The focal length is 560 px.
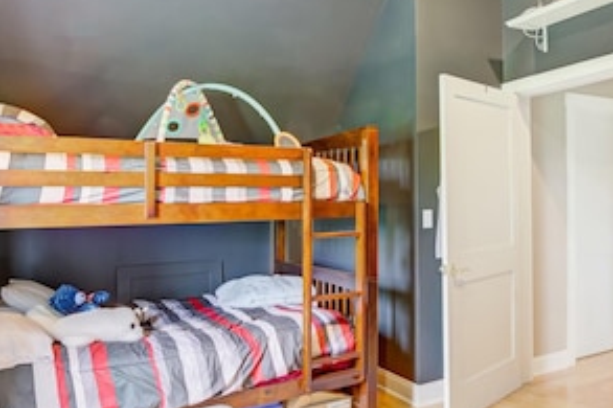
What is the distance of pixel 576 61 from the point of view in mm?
3230

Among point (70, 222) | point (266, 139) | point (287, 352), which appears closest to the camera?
point (70, 222)

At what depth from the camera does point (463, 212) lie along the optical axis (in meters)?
3.12

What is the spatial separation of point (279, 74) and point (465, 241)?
1.75m

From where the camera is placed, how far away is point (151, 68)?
3694mm

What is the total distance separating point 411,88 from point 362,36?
625 mm

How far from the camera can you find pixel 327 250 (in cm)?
417

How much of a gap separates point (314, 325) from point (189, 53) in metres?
1.88

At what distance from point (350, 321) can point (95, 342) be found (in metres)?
1.36

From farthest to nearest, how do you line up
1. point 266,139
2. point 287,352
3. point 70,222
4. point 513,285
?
point 266,139
point 513,285
point 287,352
point 70,222

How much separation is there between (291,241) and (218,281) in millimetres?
658

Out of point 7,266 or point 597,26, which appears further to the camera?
point 7,266

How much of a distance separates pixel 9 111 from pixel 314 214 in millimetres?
1570

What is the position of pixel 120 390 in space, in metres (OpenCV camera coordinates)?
(-0.81, 0.83, 2.60)

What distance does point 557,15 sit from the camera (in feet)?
10.5

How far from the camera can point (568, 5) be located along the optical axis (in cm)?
301

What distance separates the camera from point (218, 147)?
2763mm

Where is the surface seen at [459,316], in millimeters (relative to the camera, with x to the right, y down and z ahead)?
(867, 631, 3048)

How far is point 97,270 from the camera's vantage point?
162 inches

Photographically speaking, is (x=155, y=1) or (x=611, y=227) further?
(x=611, y=227)

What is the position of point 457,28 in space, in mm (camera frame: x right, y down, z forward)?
(998, -1137, 3586)

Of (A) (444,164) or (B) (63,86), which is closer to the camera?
(A) (444,164)

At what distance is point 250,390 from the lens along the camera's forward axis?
9.30 ft
